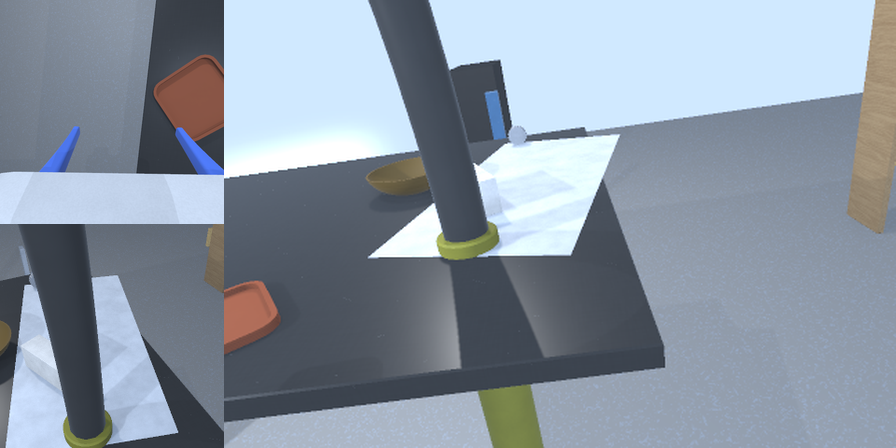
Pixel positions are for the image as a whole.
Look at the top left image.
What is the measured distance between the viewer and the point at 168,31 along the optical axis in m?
0.394

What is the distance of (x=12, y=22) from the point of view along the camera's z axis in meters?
1.707

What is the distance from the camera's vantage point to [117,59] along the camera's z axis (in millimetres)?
1383

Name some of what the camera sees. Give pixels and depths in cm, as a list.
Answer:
- tray [201,97]: 37.1 cm

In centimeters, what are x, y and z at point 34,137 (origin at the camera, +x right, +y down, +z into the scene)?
(-77.9, 25.6, 162.8)

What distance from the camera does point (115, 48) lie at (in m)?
1.390

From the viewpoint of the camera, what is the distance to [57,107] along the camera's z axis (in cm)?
155.2

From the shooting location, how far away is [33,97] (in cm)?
163.0

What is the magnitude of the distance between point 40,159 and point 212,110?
162.8 cm

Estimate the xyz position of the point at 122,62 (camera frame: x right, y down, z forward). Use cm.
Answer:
(9.4, -42.2, 137.0)

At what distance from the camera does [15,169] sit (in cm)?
169.8

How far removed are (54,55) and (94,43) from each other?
42.1 cm

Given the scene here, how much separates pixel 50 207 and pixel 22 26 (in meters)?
2.064

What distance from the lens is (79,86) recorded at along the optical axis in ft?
4.874

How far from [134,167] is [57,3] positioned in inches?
66.35
